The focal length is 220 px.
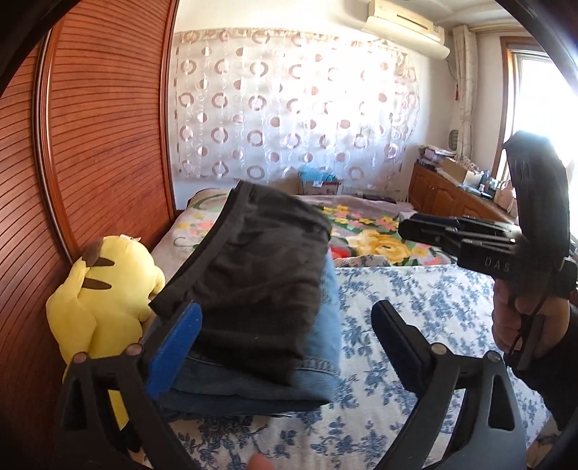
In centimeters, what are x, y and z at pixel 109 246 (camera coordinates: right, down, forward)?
(-44.1, 1.5, 41.9)

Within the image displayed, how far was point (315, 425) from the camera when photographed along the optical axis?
0.168 m

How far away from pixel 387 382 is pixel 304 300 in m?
0.169

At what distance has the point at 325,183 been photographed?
1.842 m

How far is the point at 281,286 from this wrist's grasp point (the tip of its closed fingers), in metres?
0.046

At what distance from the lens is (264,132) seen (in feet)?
5.756

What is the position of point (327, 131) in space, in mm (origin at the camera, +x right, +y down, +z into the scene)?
(353, -961, 1785)

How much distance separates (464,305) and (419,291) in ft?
0.346

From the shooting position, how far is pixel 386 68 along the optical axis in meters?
1.414

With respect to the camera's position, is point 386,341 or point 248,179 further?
point 248,179

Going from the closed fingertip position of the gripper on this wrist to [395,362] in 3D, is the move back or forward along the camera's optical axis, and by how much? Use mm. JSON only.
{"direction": "back", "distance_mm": 51}

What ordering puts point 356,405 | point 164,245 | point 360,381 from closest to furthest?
point 356,405
point 360,381
point 164,245

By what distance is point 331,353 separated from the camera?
0.156 m

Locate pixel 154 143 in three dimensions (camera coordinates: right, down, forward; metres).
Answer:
(-0.613, -0.445, 0.816)

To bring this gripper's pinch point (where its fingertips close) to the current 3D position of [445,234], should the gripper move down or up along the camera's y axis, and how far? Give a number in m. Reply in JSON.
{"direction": "up", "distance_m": 0.039}

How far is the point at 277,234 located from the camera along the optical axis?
22.8cm

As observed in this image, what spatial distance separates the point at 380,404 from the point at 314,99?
6.565 feet

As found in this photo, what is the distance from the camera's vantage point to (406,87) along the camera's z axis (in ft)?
4.920

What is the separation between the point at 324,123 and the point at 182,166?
136.1 cm

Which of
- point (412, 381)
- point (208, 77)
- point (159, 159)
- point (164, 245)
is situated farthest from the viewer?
point (208, 77)

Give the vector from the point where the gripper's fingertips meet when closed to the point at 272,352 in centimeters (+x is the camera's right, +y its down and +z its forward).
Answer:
(-1.0, 4.1, 0.5)

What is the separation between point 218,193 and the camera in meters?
1.253

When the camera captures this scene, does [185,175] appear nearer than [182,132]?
No

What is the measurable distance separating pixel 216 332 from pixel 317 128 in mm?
1958

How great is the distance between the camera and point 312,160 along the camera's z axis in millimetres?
1921

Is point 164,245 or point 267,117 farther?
point 267,117

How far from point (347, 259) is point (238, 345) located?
703 mm
